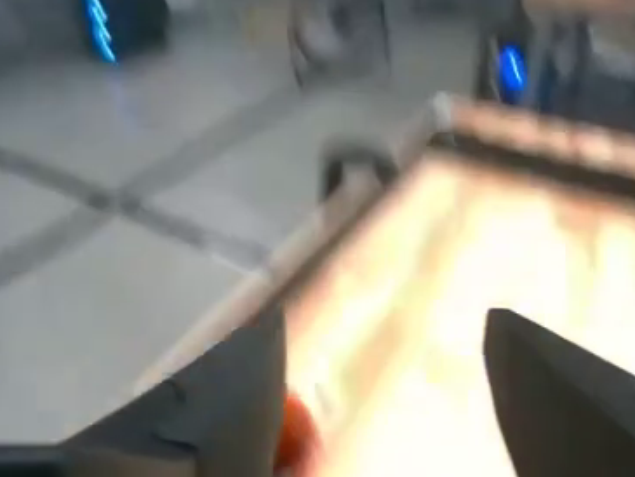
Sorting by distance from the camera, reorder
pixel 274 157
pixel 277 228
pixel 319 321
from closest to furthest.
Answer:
pixel 319 321, pixel 277 228, pixel 274 157

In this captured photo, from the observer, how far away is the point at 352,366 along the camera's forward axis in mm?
472

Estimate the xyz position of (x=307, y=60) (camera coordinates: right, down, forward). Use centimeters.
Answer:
(-5.8, -104.1, 327.2)

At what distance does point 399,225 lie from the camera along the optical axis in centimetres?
64.3

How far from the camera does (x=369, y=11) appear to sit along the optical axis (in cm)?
323.0

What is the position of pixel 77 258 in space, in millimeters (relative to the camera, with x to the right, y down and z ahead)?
(-829, 68, 1990)

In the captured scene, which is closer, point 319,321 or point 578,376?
point 578,376

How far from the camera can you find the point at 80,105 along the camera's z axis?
10.070 ft

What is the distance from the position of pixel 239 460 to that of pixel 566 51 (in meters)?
2.976

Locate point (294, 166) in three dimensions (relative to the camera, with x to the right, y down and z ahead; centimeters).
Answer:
(-9.9, -32.4, 252.8)

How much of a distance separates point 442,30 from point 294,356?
14.039ft

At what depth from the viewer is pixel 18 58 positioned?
3602 millimetres

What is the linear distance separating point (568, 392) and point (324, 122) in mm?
2912

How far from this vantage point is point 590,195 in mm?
695

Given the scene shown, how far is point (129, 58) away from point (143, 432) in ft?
12.519

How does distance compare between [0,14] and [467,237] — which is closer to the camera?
[467,237]

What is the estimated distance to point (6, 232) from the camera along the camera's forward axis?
210.7cm

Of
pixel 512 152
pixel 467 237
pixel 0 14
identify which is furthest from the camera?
pixel 0 14

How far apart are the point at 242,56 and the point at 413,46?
121.7 centimetres

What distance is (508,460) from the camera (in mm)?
398

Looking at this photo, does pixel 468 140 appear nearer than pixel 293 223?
Yes

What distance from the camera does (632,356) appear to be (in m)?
0.479

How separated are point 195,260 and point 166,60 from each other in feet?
7.018
